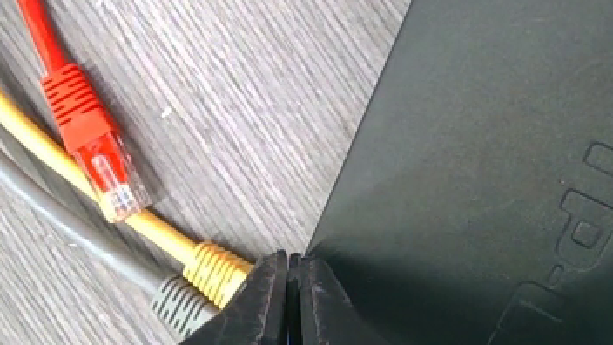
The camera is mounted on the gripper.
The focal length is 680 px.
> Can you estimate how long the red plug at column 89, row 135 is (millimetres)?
44
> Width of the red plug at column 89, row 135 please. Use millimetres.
14
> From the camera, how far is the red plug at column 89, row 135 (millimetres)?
180
